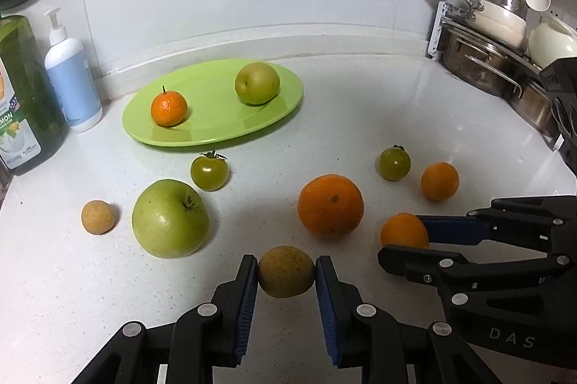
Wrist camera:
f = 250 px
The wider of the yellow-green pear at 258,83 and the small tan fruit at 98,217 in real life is the yellow-green pear.
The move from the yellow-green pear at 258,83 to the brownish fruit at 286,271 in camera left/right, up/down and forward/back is 2.9 cm right, 15.3 cm down and 14.0 cm back.
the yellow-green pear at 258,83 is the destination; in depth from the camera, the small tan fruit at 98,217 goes farther
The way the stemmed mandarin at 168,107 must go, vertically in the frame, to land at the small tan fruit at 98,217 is down.
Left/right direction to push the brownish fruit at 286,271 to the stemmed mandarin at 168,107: left.
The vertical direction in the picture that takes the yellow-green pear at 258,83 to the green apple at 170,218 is down.
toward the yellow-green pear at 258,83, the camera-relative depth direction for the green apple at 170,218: farther
